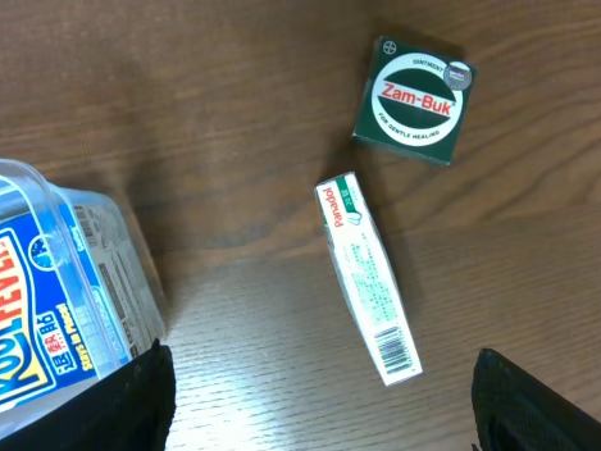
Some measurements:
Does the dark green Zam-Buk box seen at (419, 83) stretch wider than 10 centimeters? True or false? false
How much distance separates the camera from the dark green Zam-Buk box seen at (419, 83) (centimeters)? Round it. 25
